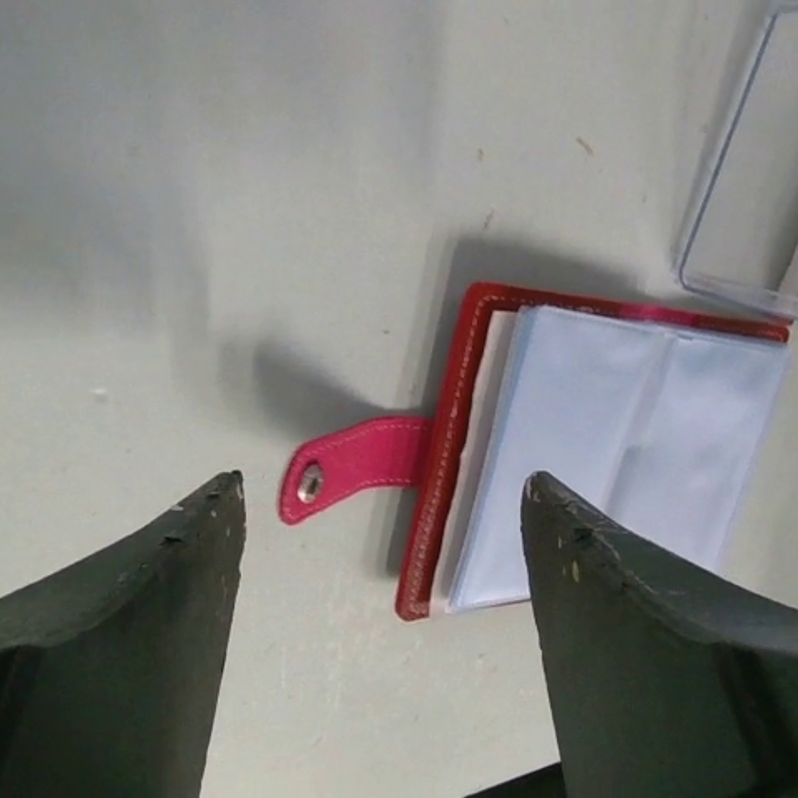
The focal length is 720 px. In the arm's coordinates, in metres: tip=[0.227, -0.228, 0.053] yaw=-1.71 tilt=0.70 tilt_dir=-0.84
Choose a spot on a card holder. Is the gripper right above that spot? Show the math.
Card holder: pixel (401, 449)
Spot straight below the gripper: (296, 416)
Offset right in the image ≈ 0.030 m
Offset up in the image ≈ -0.015 m
Image right, in the arm's axes = (cos(yaw), sin(yaw)) = (cos(-1.71), sin(-1.71)) = (-0.139, -0.990)
Image up, in the arm's axes = (-sin(yaw), cos(yaw)) = (0.990, -0.139)
Move = offset right × image right + offset up × image up = 0.030 × (-0.139, -0.990) + (-0.015) × (0.990, -0.139) = (-0.019, -0.028) m
Goal = tip + move = (0.227, -0.228) + (-0.019, -0.028) = (0.208, -0.256) m
Length of the move = √((-0.019)² + (-0.028)²) = 0.034 m
Lined up (within 0.02 m)? 0.034 ≥ 0.02, so no
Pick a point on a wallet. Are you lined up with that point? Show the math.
Wallet: pixel (610, 394)
Spot straight below the gripper: (296, 416)
Offset right in the image ≈ 0.099 m
Offset up in the image ≈ -0.006 m, after correcting for the viewing angle (in raw pixels, the point is above the landing spot)
Image right, in the arm's axes = (cos(yaw), sin(yaw)) = (cos(-1.71), sin(-1.71)) = (-0.139, -0.990)
Image up, in the arm's axes = (-sin(yaw), cos(yaw)) = (0.990, -0.139)
Move = offset right × image right + offset up × image up = 0.099 × (-0.139, -0.990) + (-0.006) × (0.990, -0.139) = (-0.020, -0.097) m
Goal = tip + move = (0.227, -0.228) + (-0.020, -0.097) = (0.207, -0.325) m
Length of the move = √((-0.020)² + (-0.097)²) = 0.099 m
Lined up (within 0.02 m)? 0.099 ≥ 0.02, so no
